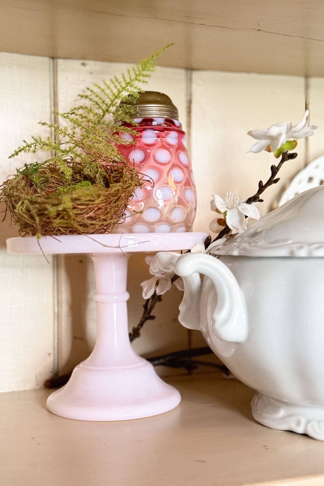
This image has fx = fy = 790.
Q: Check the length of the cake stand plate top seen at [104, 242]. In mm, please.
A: 153 mm
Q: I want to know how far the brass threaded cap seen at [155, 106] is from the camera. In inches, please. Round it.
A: 26 in
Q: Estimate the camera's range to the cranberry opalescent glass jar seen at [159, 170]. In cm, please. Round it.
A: 66 cm
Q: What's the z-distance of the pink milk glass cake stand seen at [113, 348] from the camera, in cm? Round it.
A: 68 cm
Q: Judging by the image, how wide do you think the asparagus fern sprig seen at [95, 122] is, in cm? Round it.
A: 7 cm
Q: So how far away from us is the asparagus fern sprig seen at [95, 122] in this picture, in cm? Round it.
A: 64 cm
